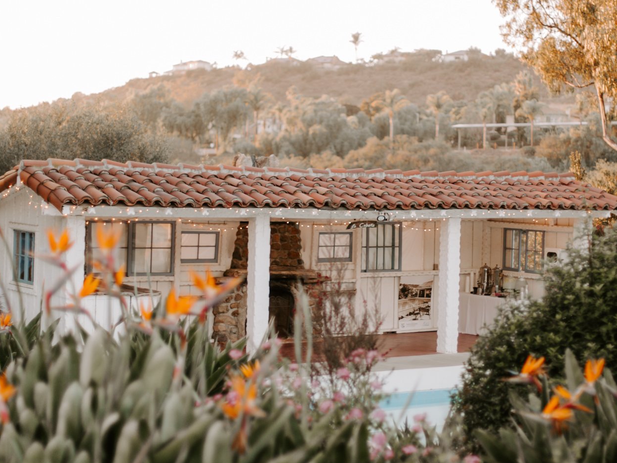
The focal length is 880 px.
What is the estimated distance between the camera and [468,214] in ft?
47.4

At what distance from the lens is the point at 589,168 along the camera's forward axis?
47.2 metres

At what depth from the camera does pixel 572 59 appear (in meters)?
24.4

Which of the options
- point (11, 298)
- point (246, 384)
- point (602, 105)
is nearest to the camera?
point (246, 384)

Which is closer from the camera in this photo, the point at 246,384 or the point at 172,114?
the point at 246,384

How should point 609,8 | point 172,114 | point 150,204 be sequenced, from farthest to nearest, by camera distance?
point 172,114, point 609,8, point 150,204

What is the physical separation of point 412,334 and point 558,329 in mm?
10814

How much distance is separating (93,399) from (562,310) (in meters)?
3.76

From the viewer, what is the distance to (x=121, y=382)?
3.29 meters

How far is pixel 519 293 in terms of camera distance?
692 cm

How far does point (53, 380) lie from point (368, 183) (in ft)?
37.4

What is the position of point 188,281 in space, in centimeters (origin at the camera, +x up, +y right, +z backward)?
(-87, -206, -1538)

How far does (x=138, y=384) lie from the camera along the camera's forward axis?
3412mm

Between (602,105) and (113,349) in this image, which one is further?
(602,105)

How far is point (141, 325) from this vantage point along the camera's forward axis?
12.4 feet

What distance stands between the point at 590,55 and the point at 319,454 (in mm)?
19914

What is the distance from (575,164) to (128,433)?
2280cm

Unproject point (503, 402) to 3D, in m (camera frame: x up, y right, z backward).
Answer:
(-1.12, 1.27, -5.68)

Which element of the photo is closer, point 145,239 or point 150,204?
point 150,204

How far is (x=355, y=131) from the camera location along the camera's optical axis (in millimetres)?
61873

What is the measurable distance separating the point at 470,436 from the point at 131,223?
987cm

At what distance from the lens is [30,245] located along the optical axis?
45.8 ft

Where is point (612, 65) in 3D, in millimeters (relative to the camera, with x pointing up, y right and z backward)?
(3859, 7087, -20298)
